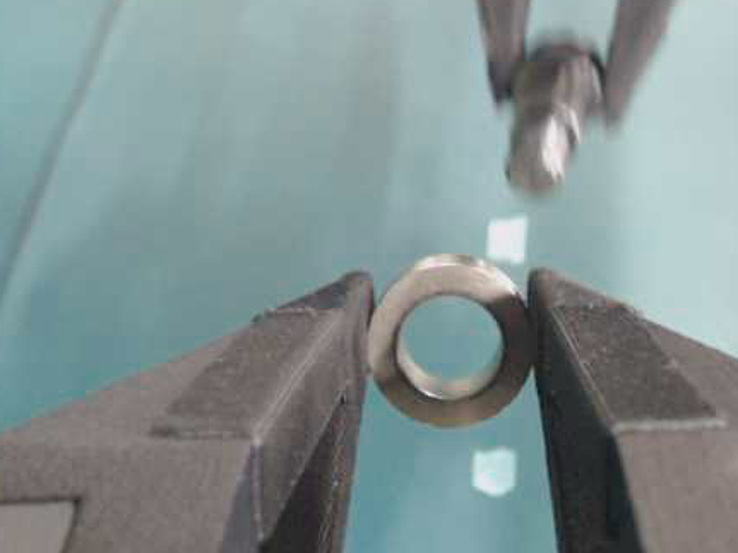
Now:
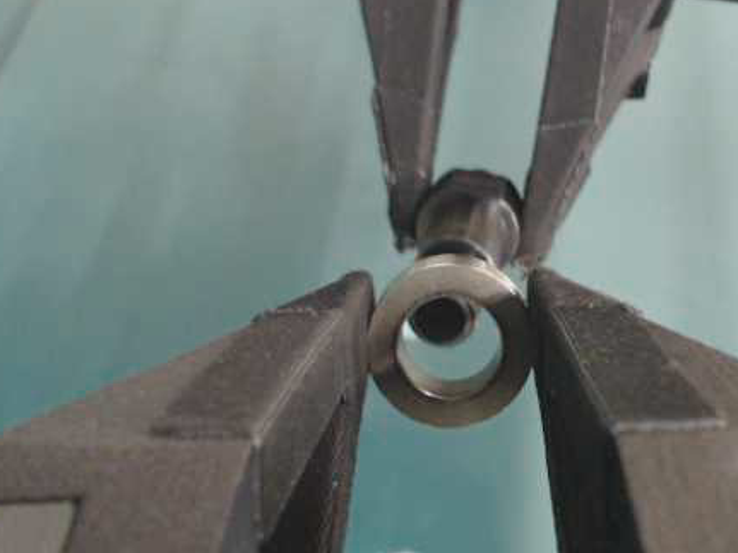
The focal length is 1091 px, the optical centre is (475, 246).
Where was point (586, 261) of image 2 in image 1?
[661, 159]
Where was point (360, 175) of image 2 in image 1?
[448, 85]
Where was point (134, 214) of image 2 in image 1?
[245, 124]
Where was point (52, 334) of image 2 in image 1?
[179, 230]
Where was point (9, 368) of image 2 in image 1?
[144, 260]
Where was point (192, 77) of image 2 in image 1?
[290, 0]
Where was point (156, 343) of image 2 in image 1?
[271, 237]
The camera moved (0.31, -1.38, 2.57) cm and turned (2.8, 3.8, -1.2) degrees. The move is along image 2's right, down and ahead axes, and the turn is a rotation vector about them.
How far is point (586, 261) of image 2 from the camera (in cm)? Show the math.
Match in image 1: (661, 159)
Lens distortion: small
With the camera's turn undone = (661, 159) rotated by (-2.8, -3.8, 1.2) degrees = (588, 216)
Disparity in y = 216 - 261 = -45 px
Pixels from centre = 216 - 246 = -30 px
Depth = (focal length * move down - pixels from centre * move ahead) / disparity = (1091 * (-1.38) - (-30) * 2.57) / (-45) = (-1505.58 - (-77.1)) / (-45) = -1428.48 / (-45) = 31.7 cm
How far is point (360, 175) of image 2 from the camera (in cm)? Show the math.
Match in image 1: (448, 85)
Lens distortion: small
With the camera's turn undone = (448, 85) rotated by (-2.8, -3.8, 1.2) degrees = (379, 137)
Disparity in y = 137 - 175 = -38 px
Pixels from centre = 137 - 246 = -109 px
Depth = (focal length * move down - pixels from centre * move ahead) / disparity = (1091 * (-1.38) - (-109) * 2.57) / (-38) = (-1505.58 - (-280.13)) / (-38) = -1225.45 / (-38) = 32.2 cm
